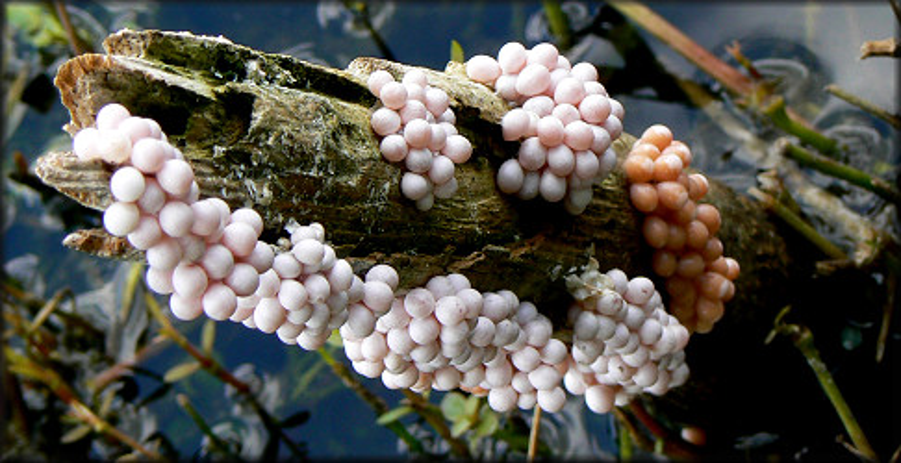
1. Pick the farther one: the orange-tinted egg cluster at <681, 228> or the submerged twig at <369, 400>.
submerged twig
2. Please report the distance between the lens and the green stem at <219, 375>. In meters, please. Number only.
0.195
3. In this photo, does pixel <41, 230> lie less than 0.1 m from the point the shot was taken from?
no
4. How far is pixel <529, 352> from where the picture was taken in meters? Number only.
0.131
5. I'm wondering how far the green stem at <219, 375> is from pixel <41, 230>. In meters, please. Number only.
0.054
